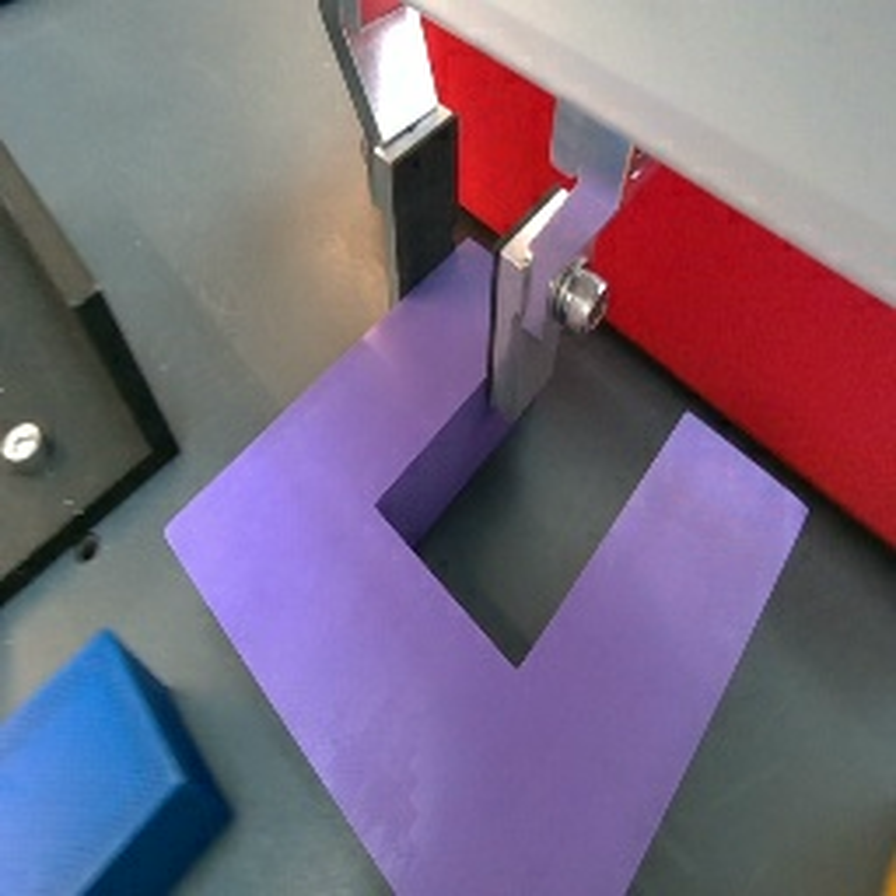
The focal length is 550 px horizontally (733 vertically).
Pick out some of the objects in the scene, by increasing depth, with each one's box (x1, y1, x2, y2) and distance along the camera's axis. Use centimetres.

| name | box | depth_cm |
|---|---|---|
| blue block | [0, 634, 228, 896] | 9.5 |
| red block | [427, 24, 896, 546] | 13.7 |
| black plate | [0, 144, 178, 602] | 16.8 |

